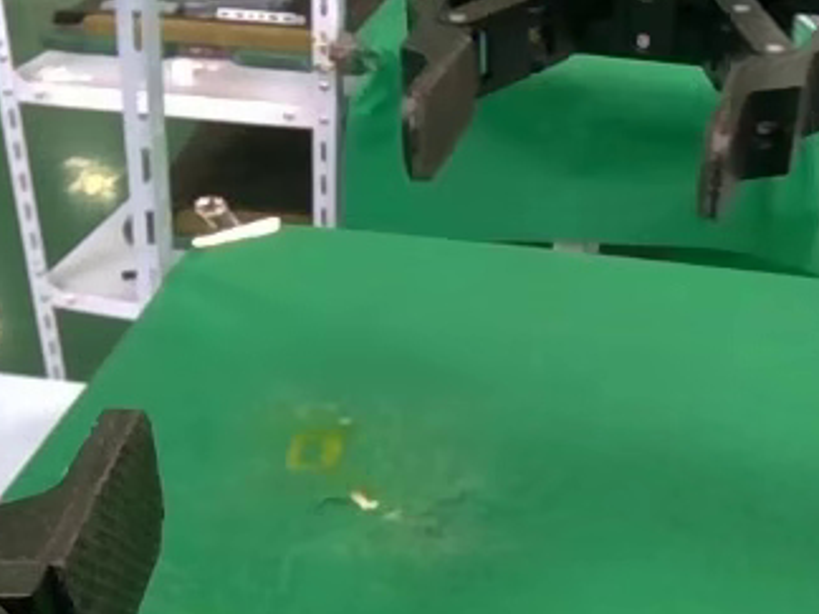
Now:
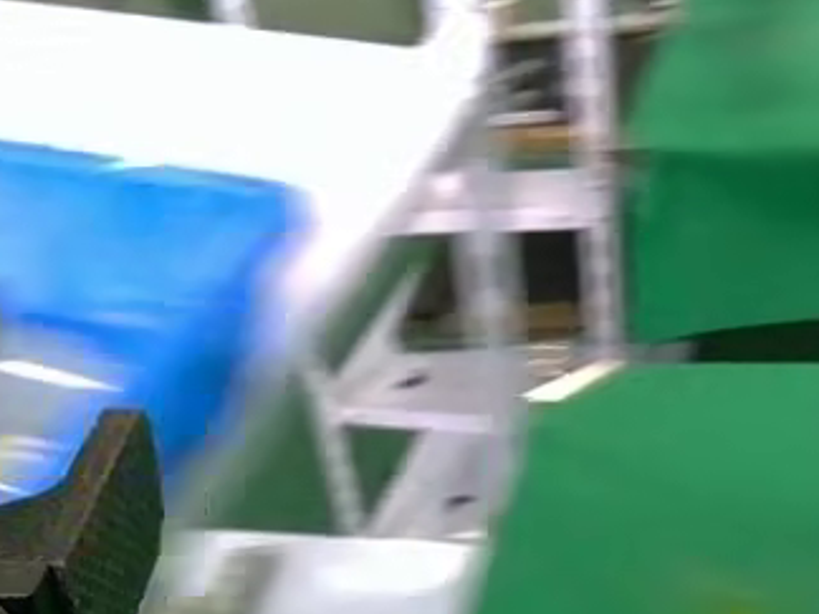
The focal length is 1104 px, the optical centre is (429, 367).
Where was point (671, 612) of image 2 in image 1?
[264, 414]
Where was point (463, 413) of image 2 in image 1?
hidden
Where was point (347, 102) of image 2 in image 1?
out of view
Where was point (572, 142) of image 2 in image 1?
[312, 44]
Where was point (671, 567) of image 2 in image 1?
[276, 377]
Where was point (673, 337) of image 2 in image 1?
hidden
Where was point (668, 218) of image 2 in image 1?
[400, 125]
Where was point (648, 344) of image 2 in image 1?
hidden
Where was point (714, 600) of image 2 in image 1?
[308, 405]
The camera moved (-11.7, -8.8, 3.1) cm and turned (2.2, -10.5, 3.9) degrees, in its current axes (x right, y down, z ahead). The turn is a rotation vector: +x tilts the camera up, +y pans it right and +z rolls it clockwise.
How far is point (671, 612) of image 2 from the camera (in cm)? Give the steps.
Match in image 1: (264, 414)
Lens distortion: small
Corrected for the turn = (264, 414) rotated by (-2.2, 10.5, -3.9) degrees = (472, 460)
Shift in x = 472 - 671 = -199 px
Pixels from centre = 472 - 429 = 43 px
Depth = (focal length * move right - pixels from centre * move ahead) / shift = (1104 * (-11.7) - 43 * 3.1) / (-199) = (-12916.8 - 133.3) / (-199) = -13050.1 / (-199) = 65.6 cm
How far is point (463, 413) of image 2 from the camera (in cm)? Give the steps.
Match in image 1: hidden, so can't triangulate
Depth ~ 197.3 cm
